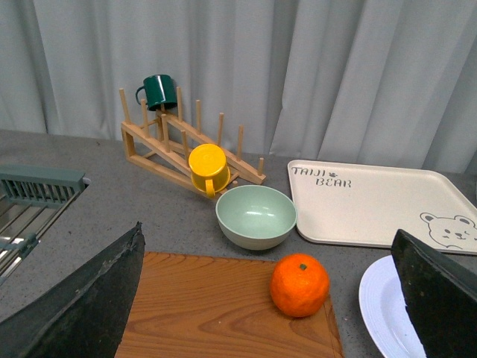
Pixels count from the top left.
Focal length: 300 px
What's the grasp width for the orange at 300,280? 74 millimetres
